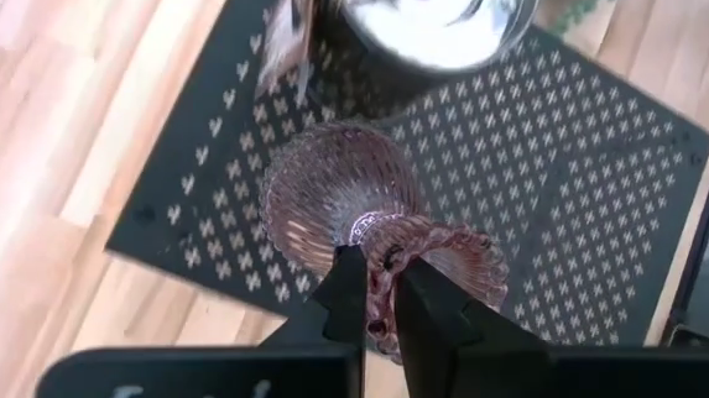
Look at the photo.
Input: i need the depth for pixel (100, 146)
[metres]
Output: 0.304
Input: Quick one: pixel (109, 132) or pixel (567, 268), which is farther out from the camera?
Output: pixel (109, 132)
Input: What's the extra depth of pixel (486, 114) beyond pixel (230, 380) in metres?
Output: 0.201
